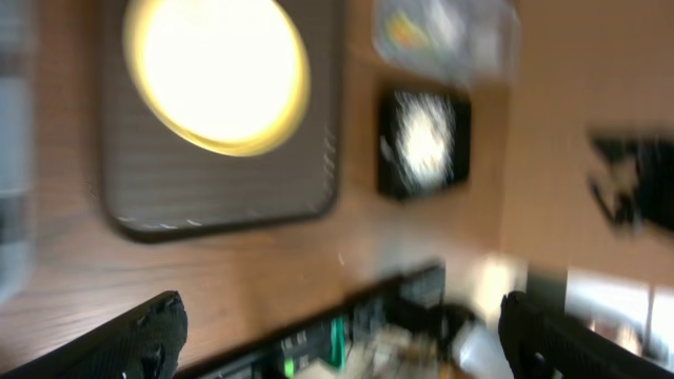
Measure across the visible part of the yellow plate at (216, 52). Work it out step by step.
Actual size ≈ 21.0 cm
Opposite edges: (132, 77), (309, 77)
Apparent size = 309 − 132 = 177 px
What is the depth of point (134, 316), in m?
0.08
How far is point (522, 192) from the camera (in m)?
0.95
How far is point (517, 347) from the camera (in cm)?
8.9
